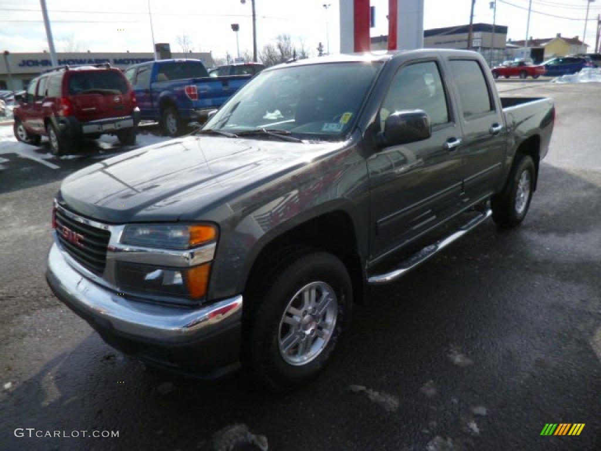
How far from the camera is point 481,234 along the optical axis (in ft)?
16.4

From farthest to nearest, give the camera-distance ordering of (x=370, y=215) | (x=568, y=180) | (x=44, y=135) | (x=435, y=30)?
(x=435, y=30)
(x=44, y=135)
(x=568, y=180)
(x=370, y=215)

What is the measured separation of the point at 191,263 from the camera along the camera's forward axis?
2000 millimetres

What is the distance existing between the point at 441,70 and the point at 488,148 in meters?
0.91

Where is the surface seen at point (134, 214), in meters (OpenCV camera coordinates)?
(-0.77, -0.05, 2.11)

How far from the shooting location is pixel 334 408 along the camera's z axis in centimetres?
246

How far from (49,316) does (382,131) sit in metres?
2.88

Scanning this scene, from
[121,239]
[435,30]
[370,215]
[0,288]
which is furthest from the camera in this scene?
[435,30]

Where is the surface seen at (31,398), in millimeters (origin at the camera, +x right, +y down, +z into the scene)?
(-1559, 1004, 2641)

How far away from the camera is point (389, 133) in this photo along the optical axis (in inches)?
109

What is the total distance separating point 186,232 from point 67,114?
30.8 feet

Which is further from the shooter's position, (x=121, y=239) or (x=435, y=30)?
(x=435, y=30)

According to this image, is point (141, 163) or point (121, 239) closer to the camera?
point (121, 239)

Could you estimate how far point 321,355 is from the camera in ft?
8.72

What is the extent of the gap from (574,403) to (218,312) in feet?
6.35

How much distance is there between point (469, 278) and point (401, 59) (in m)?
1.95

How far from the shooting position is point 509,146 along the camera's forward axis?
14.7 ft

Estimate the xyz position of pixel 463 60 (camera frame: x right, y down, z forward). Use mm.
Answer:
(1440, -1451, 4008)

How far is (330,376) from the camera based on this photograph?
2719 mm

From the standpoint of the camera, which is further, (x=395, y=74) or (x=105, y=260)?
(x=395, y=74)

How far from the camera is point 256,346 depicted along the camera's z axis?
2.26 meters

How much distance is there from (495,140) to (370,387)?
8.88ft

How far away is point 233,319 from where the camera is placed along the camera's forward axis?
2.09 metres
